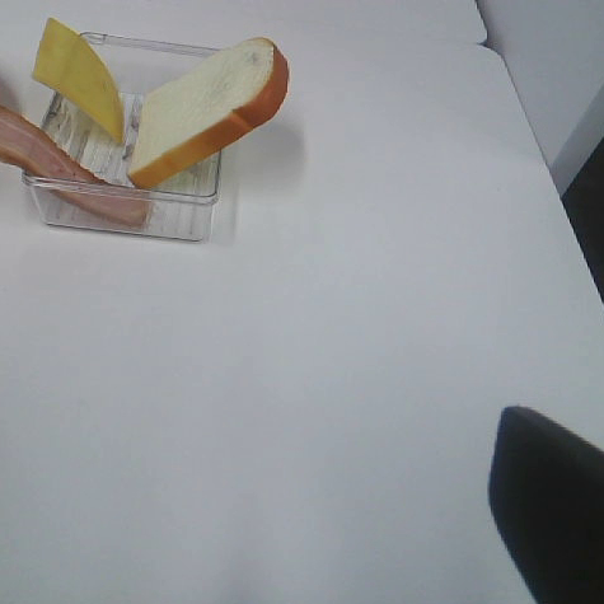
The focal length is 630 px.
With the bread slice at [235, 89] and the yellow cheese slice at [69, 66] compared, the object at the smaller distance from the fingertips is the bread slice.
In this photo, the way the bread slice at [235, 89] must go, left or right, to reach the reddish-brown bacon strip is left.
